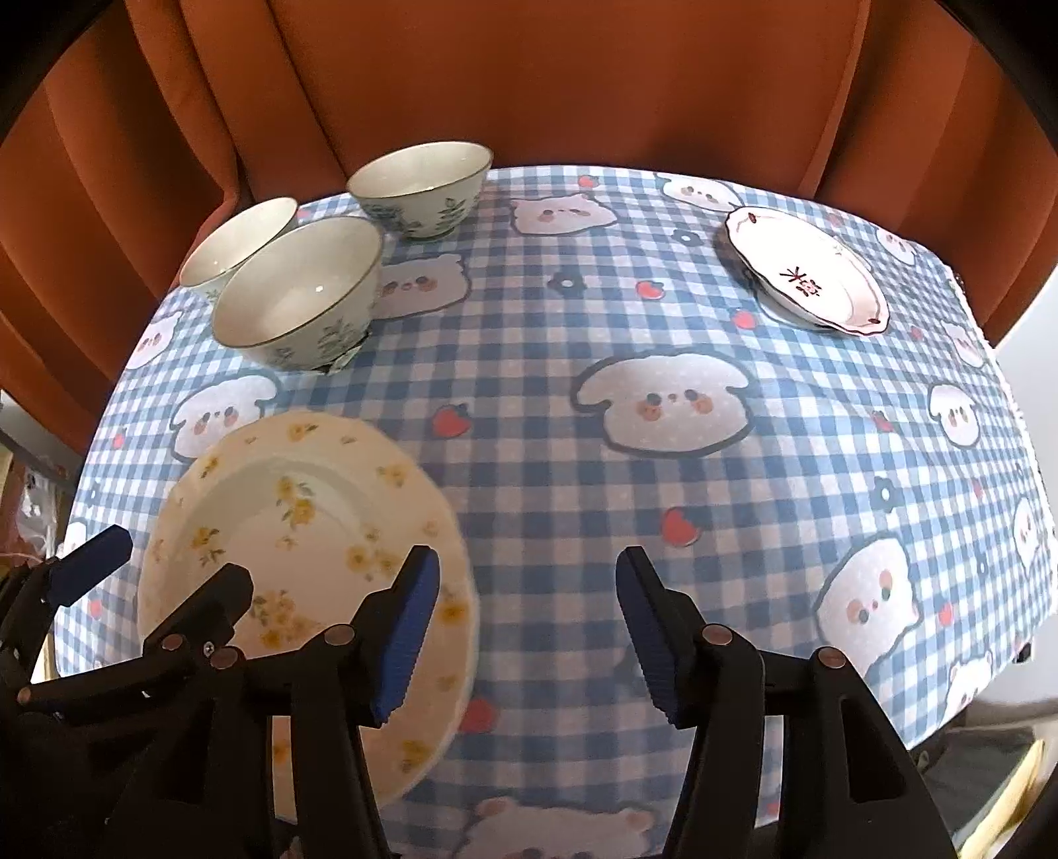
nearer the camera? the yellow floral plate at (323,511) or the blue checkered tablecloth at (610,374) Pretty sure it's the yellow floral plate.
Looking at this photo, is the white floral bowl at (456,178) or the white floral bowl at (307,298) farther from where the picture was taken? The white floral bowl at (456,178) is the farther one.
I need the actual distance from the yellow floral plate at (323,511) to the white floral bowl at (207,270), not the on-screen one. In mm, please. Roughly 289 mm in a straight line.
